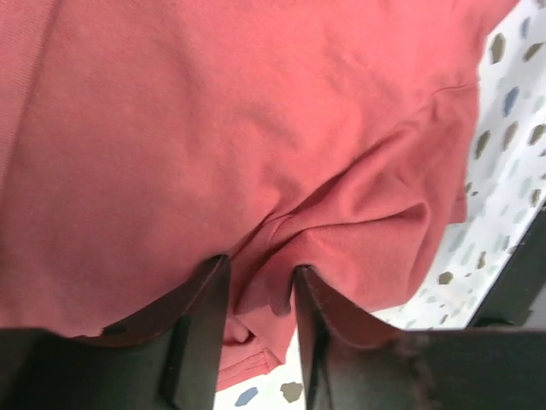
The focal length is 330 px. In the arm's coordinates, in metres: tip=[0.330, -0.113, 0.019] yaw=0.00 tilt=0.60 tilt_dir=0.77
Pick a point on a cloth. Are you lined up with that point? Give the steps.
Cloth: at (283, 134)
Going straight down, the gripper lands at: (259, 261)
Error right in the image ~ 0.014 m
Error up in the image ~ 0.055 m
Image right, in the arm's axes = (cos(yaw), sin(yaw)) = (cos(0.00), sin(0.00)) = (1.000, 0.000)
Image up, in the arm's axes = (-sin(yaw), cos(yaw)) = (0.000, 1.000)
Move = error right * image right + error up * image up = 0.014 * (1.000, 0.000) + 0.055 * (0.000, 1.000) = (0.014, 0.055) m
Target = tip + move = (0.330, -0.113) + (0.014, 0.055) = (0.344, -0.058) m
Length of the move = sqrt(0.014**2 + 0.055**2) = 0.057 m
Lined up (within 0.02 m)? 0.057 >= 0.02, so no
